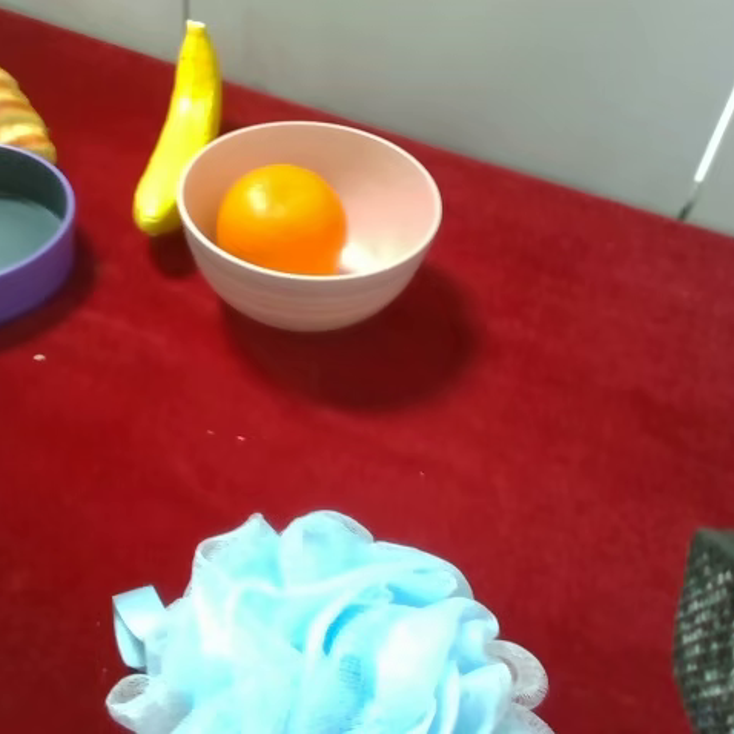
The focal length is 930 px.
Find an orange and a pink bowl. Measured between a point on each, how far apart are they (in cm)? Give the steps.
Orange: pixel (281, 217), depth ≈ 51.3 cm
Pink bowl: pixel (390, 228), depth ≈ 59.9 cm
Difference across the image ≈ 6.9 cm
Depth difference = 59.9 - 51.3 = 8.6 cm
Distance = √(difference across the image² + depth difference²) = √(6.9² + 8.6²) = 11.0 cm
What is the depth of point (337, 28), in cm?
72.0
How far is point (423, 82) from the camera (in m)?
0.716
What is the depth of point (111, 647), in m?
0.407
